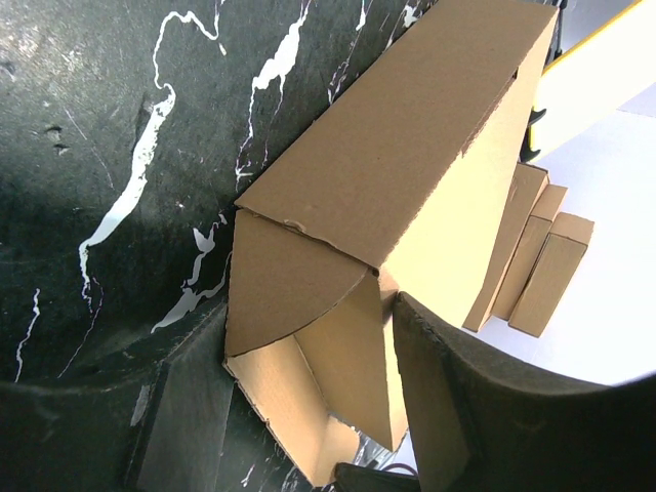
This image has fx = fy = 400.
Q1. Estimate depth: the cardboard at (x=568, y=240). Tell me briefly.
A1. Its depth is about 56.4 cm.

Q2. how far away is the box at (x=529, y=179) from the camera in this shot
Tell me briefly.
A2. Estimated at 57.1 cm.

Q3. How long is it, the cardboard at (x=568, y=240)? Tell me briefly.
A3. It comes to about 19.6 cm.

